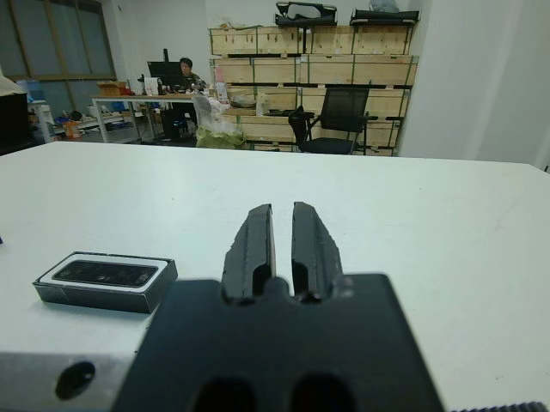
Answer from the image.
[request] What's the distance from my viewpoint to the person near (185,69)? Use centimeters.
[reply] 340.0
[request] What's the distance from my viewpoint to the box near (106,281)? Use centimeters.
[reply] 21.6
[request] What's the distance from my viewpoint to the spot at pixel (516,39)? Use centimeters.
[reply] 170.7
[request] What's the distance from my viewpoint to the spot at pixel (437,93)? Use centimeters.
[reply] 217.7
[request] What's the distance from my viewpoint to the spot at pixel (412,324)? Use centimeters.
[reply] 20.7
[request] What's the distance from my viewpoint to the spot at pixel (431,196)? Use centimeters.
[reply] 43.7
